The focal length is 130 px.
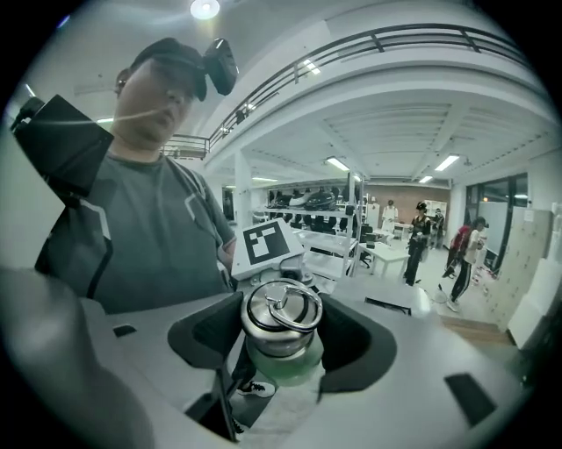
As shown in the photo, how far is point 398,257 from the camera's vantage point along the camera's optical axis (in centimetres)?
172.6

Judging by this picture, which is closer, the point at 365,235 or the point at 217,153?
the point at 365,235

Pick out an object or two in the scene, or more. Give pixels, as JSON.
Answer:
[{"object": "lid", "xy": [281, 310]}]

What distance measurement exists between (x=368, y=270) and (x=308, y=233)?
6.492 feet

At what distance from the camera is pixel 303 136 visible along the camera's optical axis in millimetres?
2381

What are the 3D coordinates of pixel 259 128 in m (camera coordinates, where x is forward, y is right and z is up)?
(1.911, -0.348, 1.713)

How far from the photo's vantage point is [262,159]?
140.14 inches

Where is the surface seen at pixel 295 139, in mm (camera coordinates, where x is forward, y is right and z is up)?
(2572, 335, 1971)

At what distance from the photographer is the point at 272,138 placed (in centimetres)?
203.9

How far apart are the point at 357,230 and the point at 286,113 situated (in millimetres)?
1985

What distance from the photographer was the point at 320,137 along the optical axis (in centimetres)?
236.4

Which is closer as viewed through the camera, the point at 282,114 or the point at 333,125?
the point at 282,114

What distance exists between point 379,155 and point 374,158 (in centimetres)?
26.9

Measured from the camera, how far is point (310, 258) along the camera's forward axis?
2.238 m

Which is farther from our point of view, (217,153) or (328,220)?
(217,153)

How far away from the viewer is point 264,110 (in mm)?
1634

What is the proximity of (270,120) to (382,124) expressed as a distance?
188.8 centimetres

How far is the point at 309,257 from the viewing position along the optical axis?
2261 mm
